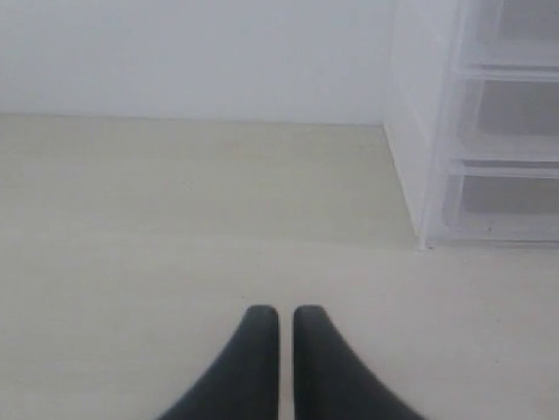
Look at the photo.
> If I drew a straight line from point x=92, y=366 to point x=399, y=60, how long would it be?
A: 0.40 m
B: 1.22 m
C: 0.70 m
A
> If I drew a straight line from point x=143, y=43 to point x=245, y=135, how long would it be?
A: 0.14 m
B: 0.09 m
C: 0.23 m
A
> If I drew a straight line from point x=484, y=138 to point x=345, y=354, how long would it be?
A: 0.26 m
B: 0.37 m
B
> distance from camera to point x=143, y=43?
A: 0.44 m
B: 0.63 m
B
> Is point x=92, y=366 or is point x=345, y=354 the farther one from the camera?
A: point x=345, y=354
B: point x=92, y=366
B
